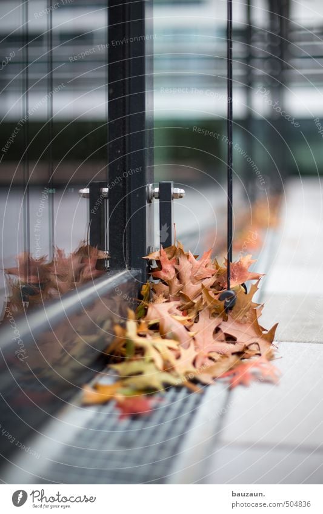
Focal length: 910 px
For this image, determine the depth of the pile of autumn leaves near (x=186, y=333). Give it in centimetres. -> 134.1 centimetres
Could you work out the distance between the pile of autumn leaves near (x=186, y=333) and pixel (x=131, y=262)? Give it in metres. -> 0.251 metres
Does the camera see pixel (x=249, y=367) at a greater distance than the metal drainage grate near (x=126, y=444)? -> Yes
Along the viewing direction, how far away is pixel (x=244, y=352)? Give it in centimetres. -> 135.4 centimetres
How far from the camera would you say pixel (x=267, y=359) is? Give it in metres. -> 1.350 metres
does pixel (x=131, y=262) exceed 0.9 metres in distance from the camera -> Yes
